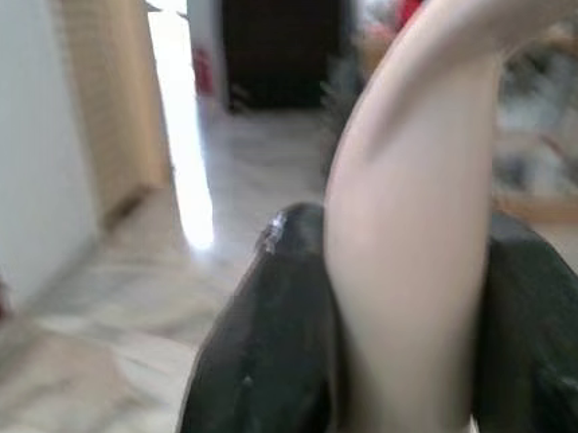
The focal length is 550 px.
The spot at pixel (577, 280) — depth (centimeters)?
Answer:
6.6 cm
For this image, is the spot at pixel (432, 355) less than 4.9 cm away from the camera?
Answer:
no
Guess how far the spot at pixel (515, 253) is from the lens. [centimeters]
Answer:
6.9 cm
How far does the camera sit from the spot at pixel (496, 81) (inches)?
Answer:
2.4 in
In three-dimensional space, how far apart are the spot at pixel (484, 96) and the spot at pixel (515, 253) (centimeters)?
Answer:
2.2 cm
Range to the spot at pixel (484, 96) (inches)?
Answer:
2.4 in
